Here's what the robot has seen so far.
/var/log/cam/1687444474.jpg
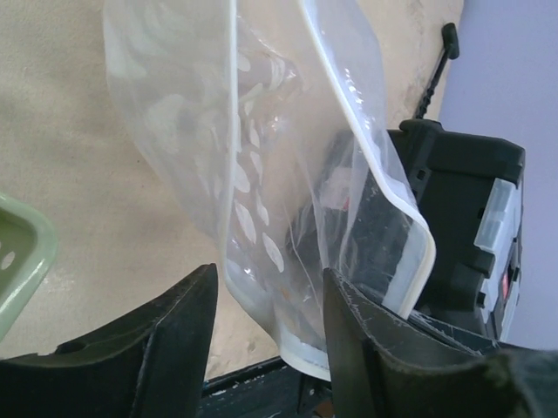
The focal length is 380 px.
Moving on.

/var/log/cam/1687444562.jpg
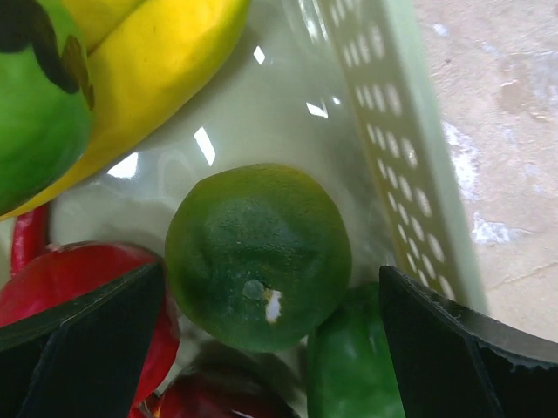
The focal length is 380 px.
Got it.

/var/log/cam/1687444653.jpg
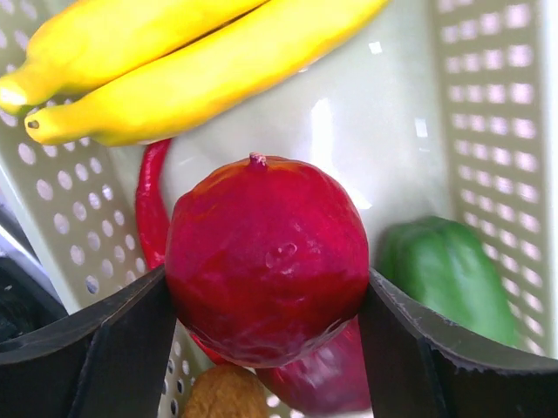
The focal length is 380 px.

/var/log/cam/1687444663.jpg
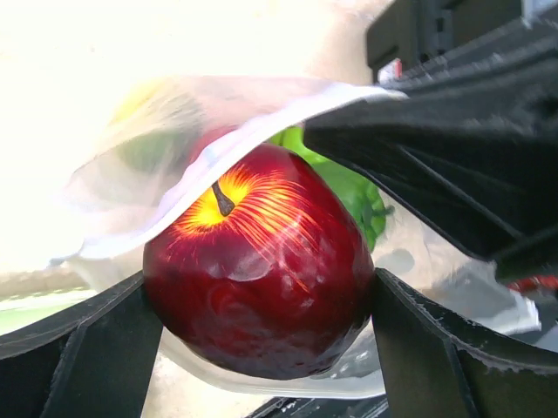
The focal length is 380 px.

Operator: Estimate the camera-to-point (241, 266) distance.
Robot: 105 millimeters
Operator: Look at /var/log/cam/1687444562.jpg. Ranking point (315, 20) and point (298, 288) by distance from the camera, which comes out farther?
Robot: Point (315, 20)
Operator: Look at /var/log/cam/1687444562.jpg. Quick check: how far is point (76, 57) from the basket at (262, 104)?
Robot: 78 millimeters
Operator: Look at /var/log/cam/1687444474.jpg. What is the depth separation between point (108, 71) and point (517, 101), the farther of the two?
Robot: 482 millimeters
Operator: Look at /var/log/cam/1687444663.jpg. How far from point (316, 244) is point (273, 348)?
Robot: 34 millimeters
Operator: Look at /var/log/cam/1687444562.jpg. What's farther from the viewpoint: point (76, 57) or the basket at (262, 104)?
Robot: The basket at (262, 104)
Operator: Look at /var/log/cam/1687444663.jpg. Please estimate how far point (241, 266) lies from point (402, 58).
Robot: 290 millimeters
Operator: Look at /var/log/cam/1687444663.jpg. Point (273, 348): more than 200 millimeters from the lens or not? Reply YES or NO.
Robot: NO
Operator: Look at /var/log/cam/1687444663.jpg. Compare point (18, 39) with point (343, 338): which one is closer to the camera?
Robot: Point (343, 338)
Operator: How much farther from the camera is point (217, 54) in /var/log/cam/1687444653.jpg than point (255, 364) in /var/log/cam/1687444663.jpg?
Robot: 57 millimeters
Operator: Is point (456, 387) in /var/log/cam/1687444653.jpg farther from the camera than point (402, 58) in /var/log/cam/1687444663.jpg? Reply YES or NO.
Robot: NO
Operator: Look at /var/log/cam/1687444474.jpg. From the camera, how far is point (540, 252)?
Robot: 677 millimeters
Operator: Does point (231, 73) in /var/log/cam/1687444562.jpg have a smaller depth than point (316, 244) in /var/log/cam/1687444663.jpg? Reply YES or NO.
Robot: NO
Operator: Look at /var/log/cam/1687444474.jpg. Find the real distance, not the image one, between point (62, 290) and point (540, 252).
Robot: 758 millimeters
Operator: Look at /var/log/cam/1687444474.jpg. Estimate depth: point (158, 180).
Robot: 293 millimeters
